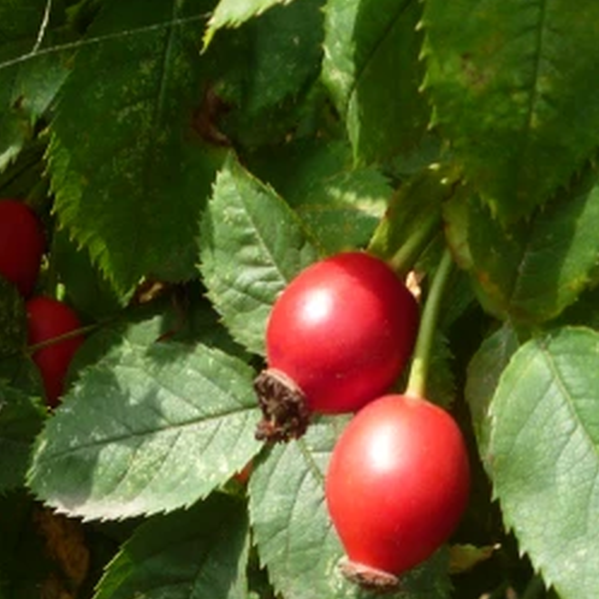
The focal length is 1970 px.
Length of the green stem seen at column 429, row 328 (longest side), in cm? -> Approx. 1.5 centimetres.
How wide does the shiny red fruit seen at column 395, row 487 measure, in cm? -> Approx. 1.4 centimetres.
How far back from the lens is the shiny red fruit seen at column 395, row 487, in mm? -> Approx. 193 millimetres.
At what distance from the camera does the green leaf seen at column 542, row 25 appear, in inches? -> Approx. 7.1 inches.
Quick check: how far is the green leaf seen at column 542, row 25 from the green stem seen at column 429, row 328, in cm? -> Approx. 3.5 centimetres.
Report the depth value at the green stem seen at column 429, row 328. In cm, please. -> Approx. 20.4 centimetres.
